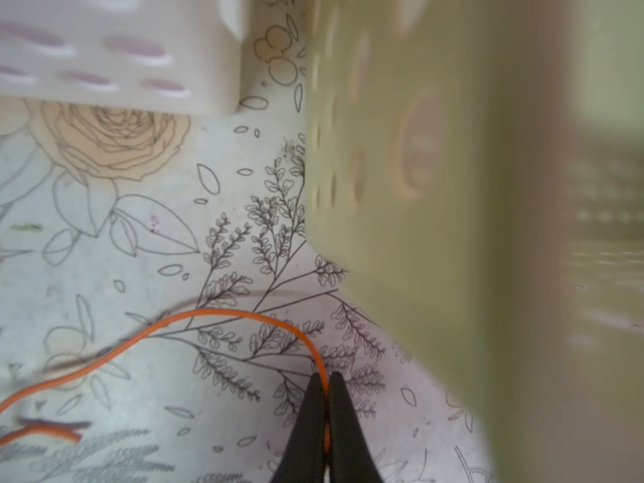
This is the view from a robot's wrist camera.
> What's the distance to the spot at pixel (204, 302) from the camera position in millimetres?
Roughly 88 millimetres
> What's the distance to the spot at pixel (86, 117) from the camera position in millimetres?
Roughly 75 millimetres
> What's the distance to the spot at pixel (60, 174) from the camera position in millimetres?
Roughly 76 millimetres
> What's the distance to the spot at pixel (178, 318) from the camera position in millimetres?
Roughly 86 millimetres
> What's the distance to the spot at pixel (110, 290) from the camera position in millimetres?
Roughly 81 millimetres
